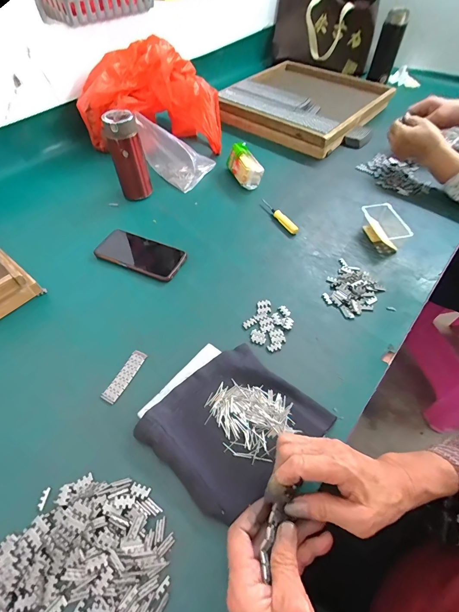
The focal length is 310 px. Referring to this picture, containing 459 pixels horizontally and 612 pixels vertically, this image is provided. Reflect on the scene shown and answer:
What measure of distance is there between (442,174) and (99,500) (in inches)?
32.66

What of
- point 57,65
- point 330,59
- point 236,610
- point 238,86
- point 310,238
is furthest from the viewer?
point 330,59

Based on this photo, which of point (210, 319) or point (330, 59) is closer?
point (210, 319)

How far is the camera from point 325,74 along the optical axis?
932mm

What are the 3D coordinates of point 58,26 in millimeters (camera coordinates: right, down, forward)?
(-375, -610, 671)

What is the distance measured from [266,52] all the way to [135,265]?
1015mm

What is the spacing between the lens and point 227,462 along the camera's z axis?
0.355 metres

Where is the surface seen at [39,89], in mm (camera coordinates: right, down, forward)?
(-431, -493, 698)

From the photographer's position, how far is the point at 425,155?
0.633 m

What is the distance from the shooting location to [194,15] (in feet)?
2.921

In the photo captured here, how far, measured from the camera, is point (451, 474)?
299 mm

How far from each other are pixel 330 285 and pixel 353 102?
2.290 ft

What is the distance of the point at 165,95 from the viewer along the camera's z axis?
71.8 centimetres

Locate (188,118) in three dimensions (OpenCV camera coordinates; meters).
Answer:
(-0.098, -0.449, 0.736)

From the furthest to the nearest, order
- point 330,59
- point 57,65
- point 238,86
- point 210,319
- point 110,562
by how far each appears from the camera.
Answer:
point 330,59, point 238,86, point 57,65, point 210,319, point 110,562

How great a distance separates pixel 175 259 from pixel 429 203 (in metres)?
0.524

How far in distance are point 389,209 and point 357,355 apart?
0.310 metres

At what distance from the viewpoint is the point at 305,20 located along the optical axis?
979 mm

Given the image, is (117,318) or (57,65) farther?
(57,65)

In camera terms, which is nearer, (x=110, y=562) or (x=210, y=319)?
(x=110, y=562)

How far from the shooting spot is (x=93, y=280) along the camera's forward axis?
21.40 inches

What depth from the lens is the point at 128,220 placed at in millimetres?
640

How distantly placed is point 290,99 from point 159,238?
565mm
